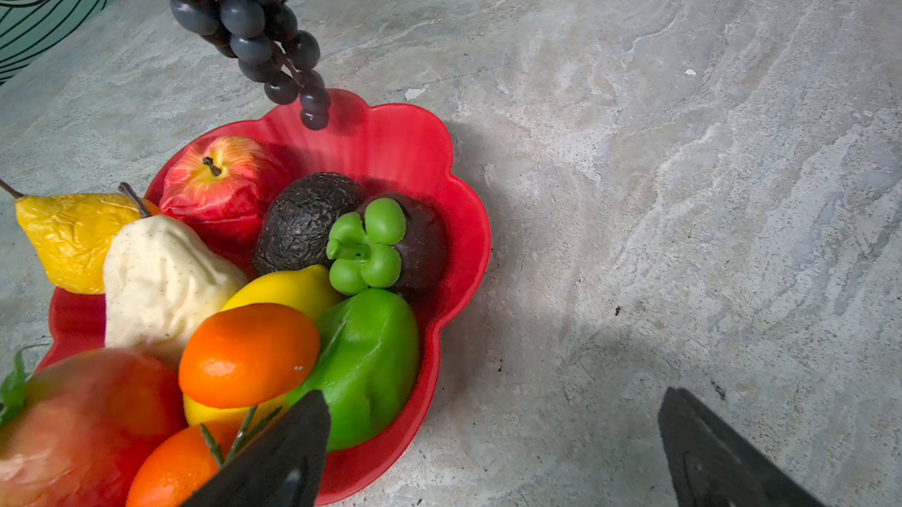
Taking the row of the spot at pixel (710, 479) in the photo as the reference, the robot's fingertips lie above it.
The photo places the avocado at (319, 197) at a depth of 8.1 inches.
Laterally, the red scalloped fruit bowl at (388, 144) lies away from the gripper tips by 2.9 inches left.
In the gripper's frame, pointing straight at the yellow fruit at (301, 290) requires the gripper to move down.
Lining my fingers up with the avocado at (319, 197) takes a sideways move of 3.9 inches left.
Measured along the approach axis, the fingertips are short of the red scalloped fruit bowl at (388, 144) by 7.3 inches.
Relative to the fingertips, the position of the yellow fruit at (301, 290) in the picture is higher.
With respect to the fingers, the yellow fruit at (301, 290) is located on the left.
